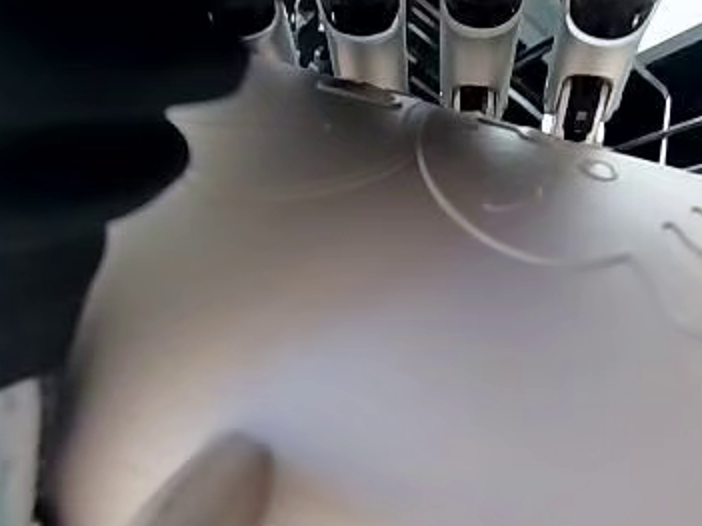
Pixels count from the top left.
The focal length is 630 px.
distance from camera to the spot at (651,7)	9.4 centimeters
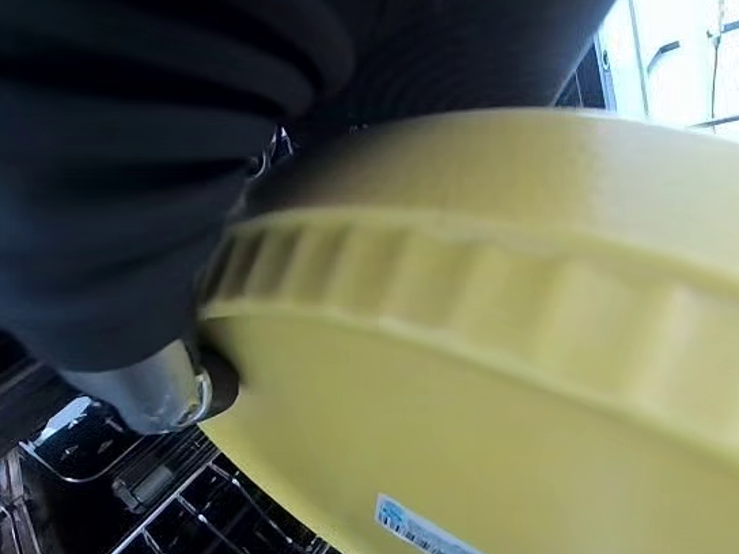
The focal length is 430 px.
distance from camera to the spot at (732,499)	9.9 centimeters
